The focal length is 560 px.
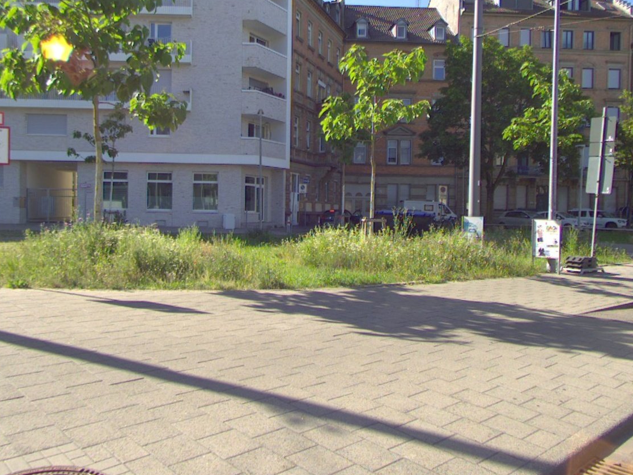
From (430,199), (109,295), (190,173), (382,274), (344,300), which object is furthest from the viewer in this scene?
(430,199)

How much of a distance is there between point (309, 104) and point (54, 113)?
17.6 m

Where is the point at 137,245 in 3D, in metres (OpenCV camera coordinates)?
(-3.16, 0.14, 9.73)

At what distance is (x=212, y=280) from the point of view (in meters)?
9.18

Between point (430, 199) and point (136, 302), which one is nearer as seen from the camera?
point (136, 302)

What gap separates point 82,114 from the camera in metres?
32.4

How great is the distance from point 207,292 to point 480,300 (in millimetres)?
4273

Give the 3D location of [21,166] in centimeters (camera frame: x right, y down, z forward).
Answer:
(-1809, -417, 3288)

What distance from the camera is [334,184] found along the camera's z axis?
47.8 meters

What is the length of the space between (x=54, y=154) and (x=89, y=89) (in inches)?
1023

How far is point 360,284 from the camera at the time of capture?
387 inches

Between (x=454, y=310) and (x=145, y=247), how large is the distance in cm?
534

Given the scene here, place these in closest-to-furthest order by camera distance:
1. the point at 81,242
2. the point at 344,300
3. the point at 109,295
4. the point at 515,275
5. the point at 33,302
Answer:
the point at 33,302, the point at 109,295, the point at 344,300, the point at 81,242, the point at 515,275

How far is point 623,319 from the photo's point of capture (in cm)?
821

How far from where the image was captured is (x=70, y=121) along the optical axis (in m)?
32.3

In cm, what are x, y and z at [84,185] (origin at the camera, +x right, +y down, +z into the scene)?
(-1397, -299, 3273)

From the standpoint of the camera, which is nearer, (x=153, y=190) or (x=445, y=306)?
(x=445, y=306)

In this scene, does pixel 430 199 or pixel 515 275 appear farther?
pixel 430 199

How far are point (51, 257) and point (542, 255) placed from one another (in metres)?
12.2

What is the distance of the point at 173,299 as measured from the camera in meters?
7.68

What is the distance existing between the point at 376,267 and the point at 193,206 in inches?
950

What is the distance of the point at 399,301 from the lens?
8.50 meters

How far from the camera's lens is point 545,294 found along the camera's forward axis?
10.2m
